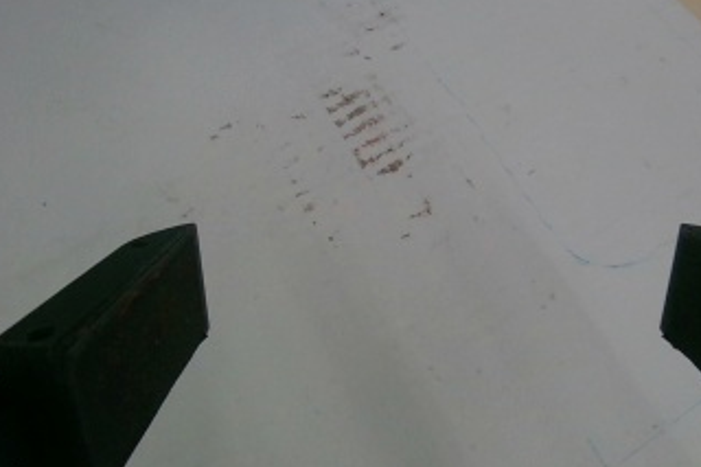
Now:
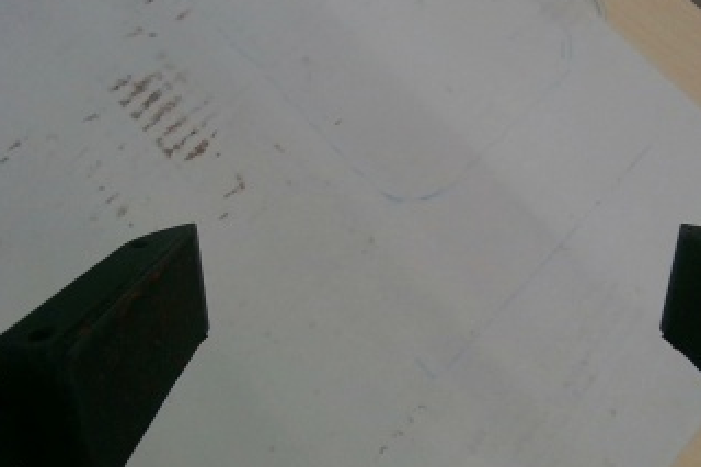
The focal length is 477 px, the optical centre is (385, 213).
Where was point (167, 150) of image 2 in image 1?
[362, 161]
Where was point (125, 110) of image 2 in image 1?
[331, 117]
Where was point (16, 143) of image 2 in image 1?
[228, 125]
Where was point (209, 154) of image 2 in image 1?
[401, 173]
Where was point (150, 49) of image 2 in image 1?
[363, 69]
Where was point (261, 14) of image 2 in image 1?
[470, 59]
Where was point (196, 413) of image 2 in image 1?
[341, 433]
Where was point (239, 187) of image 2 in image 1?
[426, 211]
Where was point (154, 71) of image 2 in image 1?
[363, 88]
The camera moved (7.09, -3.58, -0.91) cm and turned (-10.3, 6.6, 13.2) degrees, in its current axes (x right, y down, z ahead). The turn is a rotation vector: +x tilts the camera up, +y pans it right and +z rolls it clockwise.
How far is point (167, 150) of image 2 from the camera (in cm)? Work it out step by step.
In image 1: (362, 161)
Lens distortion: small
Without the rotation = (362, 161) rotated by (10.3, -6.6, -13.2) degrees = (283, 84)
Parallax in x = 283 - 167 = 116 px
Pixels from centre = 283 - 385 = -102 px
Depth = (focal length · move right - pixels from centre · move ahead) / parallax = (477 · 7.09 - (-102) · (-0.91)) / 116 = (3381.93 - 92.82) / 116 = 3289.11 / 116 = 28.4 cm
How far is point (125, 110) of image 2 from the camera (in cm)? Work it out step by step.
In image 1: (331, 117)
Lens distortion: small
Without the rotation = (331, 117) rotated by (10.3, -6.6, -13.2) degrees = (238, 44)
Parallax in x = 238 - 125 = 113 px
Pixels from centre = 238 - 385 = -147 px
Depth = (focal length · move right - pixels from centre · move ahead) / parallax = (477 · 7.09 - (-147) · (-0.91)) / 113 = (3381.93 - 133.77) / 113 = 3248.16 / 113 = 28.7 cm
